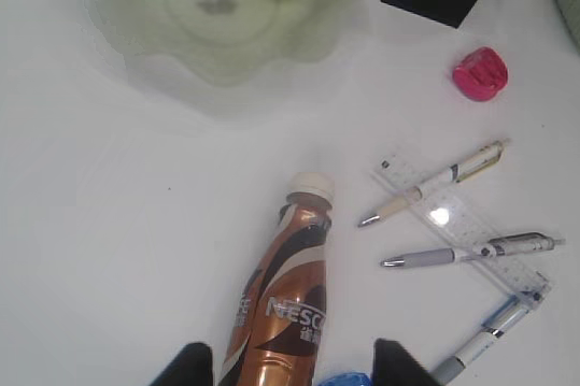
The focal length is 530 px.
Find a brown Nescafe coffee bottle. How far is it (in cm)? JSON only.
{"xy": [269, 360], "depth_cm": 31.6}
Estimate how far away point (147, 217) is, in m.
0.384
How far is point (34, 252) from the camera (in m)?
0.368
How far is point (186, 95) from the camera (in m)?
0.411
